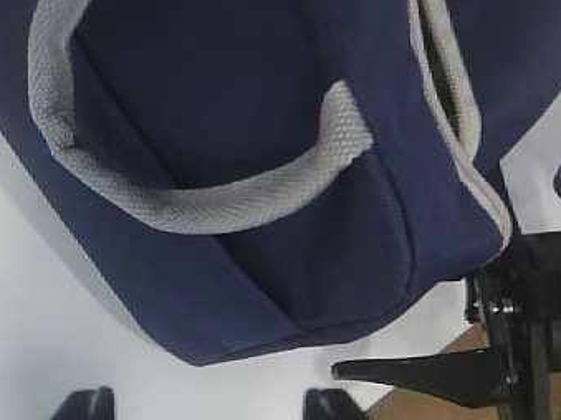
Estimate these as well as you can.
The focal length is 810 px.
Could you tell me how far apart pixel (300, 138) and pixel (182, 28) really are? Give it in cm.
5.4 centimetres.

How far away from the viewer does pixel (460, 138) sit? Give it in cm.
29.2 centimetres.

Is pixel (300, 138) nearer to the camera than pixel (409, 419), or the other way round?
Pixel (300, 138).

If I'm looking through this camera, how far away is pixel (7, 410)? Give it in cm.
36.6 centimetres.

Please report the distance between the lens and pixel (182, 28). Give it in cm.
26.6 centimetres.

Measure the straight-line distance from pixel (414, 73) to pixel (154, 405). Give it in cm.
22.8 centimetres.

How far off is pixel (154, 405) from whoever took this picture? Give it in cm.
40.0 centimetres.

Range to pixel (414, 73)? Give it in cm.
25.2 centimetres.

